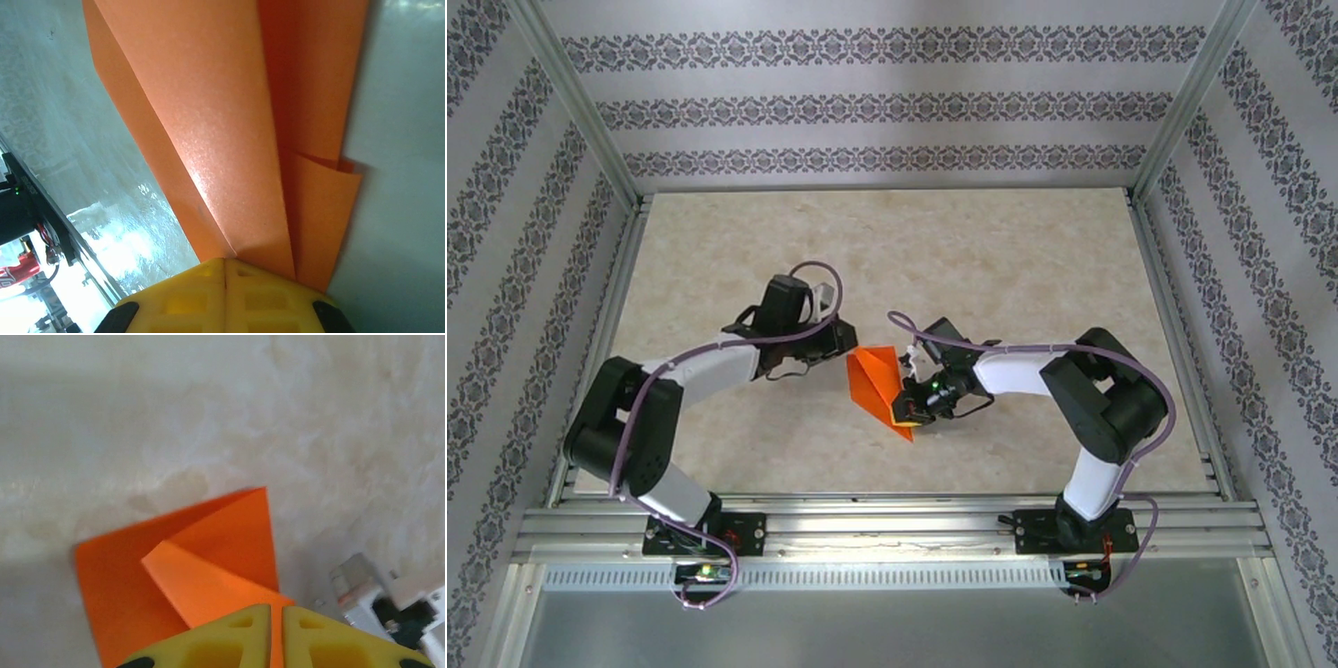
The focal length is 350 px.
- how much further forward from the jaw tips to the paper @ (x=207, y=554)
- 0.070 m
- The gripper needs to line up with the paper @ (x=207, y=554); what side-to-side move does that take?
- 0.033 m left
